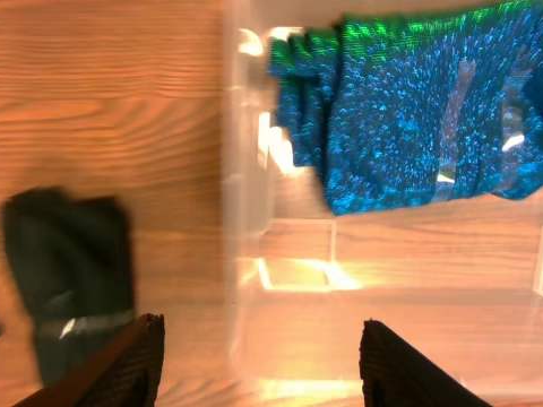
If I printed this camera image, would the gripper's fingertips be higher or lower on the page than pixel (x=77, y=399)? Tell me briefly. In the camera image, the gripper's fingertips appear higher than pixel (x=77, y=399).
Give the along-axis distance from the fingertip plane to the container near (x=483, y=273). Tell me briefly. Roughly 8.9 inches ahead of the tips.
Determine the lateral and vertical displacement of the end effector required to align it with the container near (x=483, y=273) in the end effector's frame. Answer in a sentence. Move the gripper 8.7 inches to the right and 5.8 inches down.
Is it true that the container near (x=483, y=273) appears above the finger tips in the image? Yes.
